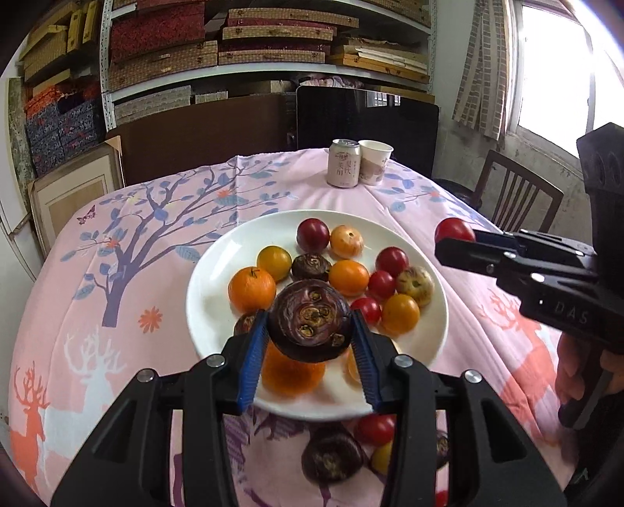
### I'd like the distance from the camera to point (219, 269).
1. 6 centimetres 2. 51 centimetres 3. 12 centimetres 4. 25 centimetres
4. 25 centimetres

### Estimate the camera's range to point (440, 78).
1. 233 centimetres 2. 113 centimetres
2. 113 centimetres

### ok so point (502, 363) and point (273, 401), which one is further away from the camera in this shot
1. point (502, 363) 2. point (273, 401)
1. point (502, 363)

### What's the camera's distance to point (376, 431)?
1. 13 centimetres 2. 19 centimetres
1. 13 centimetres

